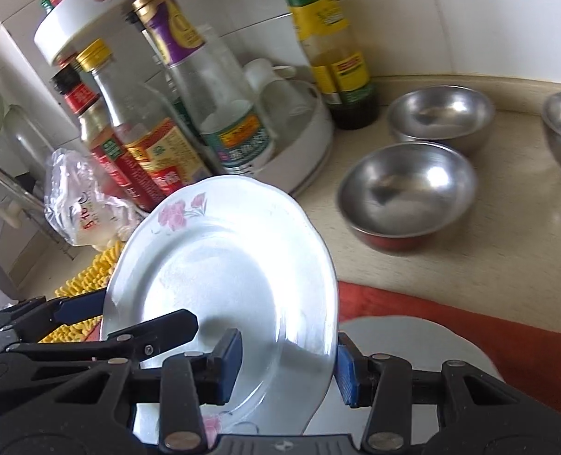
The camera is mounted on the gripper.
distance the beige stone countertop at (526, 233) and the red cloth at (535, 353)
Use cm. A rough figure will do.
=> 11 cm.
Which of the red cloth at (535, 353) and the beige stone countertop at (526, 233) is at the front, depth-wise?
=> The red cloth.
Now determine: the spot at pixel (283, 297) or the spot at pixel (455, 188), which is farther from the camera?
=> The spot at pixel (455, 188).
How far is the spot at pixel (207, 158) from me, looking through this camera, in cm? A rough figure will do.
=> 37 cm.
How far away from the viewer does the spot at pixel (538, 48) sit, in cm? A rough figure will do.
=> 28 cm.
From the spot at pixel (22, 398), how far is the spot at pixel (455, 188), in cm? A rough figure will do.
=> 31 cm.
What's the distance between the spot at pixel (517, 252) and the spot at pixel (449, 232), in cm? A rough figure will do.
=> 7 cm.
